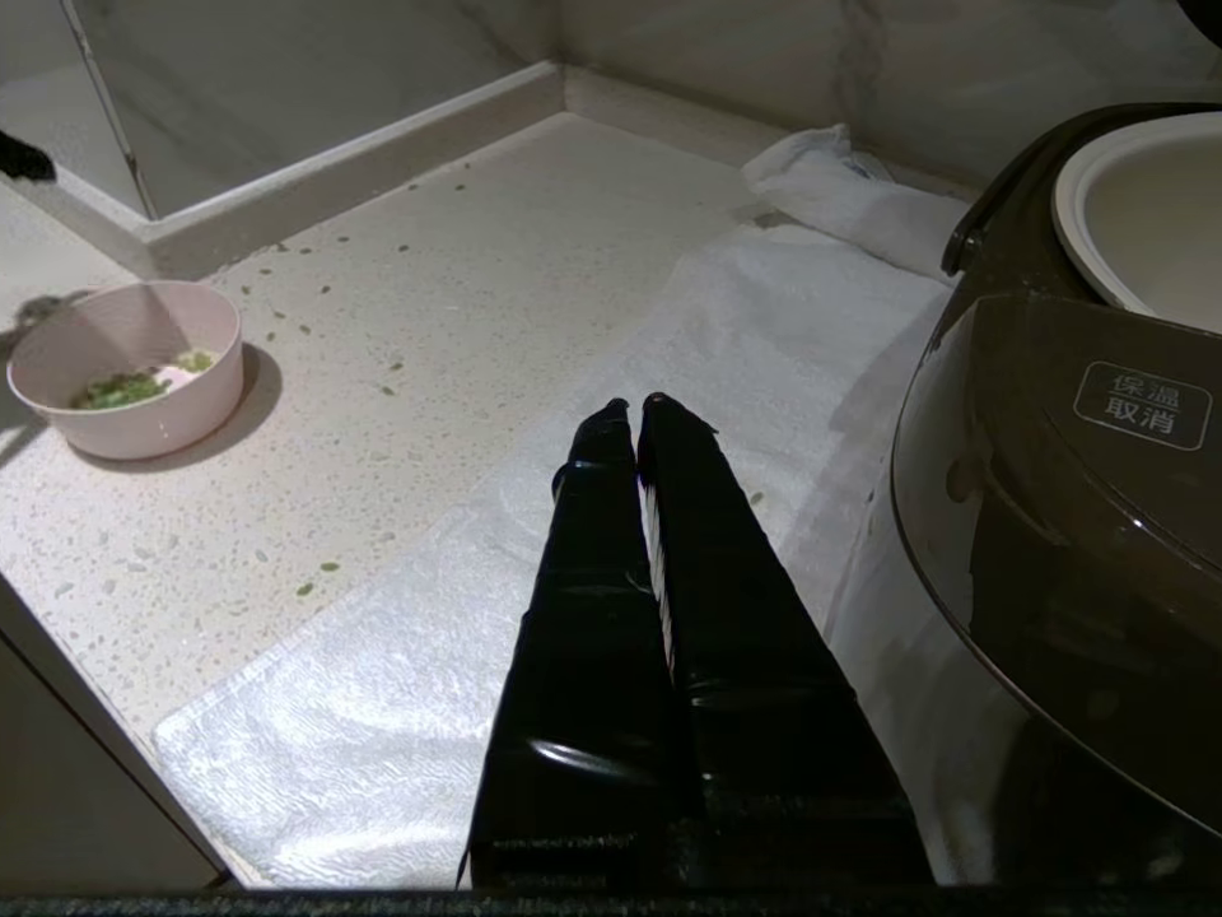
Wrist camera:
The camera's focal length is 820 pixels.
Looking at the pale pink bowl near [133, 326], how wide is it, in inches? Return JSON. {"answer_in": 4.7}
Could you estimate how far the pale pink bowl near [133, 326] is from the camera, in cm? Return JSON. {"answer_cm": 49.5}
